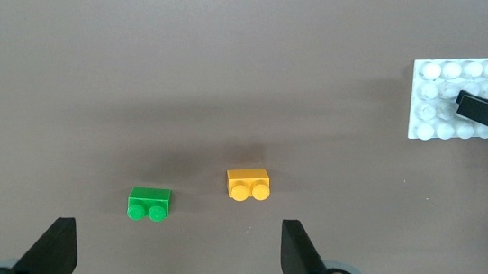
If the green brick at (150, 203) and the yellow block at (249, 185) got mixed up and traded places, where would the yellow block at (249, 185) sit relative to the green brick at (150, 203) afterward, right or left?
left
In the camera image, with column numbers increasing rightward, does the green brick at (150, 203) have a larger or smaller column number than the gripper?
smaller
